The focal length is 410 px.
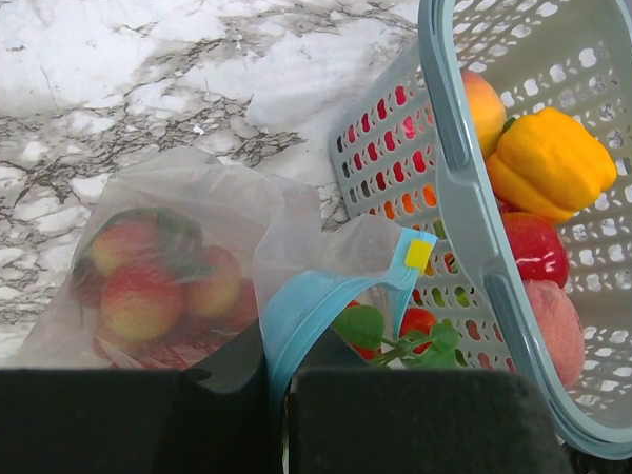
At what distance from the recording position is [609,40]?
29.8cm

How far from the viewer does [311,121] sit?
36.9 cm

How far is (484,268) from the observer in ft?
0.70

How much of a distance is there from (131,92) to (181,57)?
0.167ft

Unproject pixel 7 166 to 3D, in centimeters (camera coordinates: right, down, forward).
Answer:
(-20.0, -4.5, 26.5)

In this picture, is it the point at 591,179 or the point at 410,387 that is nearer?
the point at 410,387

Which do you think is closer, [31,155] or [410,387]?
[410,387]

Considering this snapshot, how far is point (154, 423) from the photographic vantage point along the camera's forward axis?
1.19 inches

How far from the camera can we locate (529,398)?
0.03m

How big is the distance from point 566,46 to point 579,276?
0.616 ft

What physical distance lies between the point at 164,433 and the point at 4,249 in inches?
11.50

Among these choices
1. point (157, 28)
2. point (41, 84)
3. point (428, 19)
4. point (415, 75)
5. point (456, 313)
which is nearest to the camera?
point (428, 19)

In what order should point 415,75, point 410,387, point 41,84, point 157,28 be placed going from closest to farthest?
point 410,387 < point 415,75 < point 41,84 < point 157,28

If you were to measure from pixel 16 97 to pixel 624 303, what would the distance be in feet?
1.55

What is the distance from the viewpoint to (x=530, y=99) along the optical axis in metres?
0.35

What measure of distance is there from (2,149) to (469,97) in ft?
1.12

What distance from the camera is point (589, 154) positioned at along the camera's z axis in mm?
300

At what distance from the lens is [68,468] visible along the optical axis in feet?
0.09

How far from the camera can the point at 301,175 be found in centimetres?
35.6

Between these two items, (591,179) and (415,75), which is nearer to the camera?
(415,75)

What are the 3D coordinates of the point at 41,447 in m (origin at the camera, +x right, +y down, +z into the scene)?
(-0.020, 0.015, 0.029)

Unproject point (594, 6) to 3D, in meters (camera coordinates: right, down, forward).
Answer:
(0.196, -0.162, 0.293)

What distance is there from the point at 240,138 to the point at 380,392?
0.33m
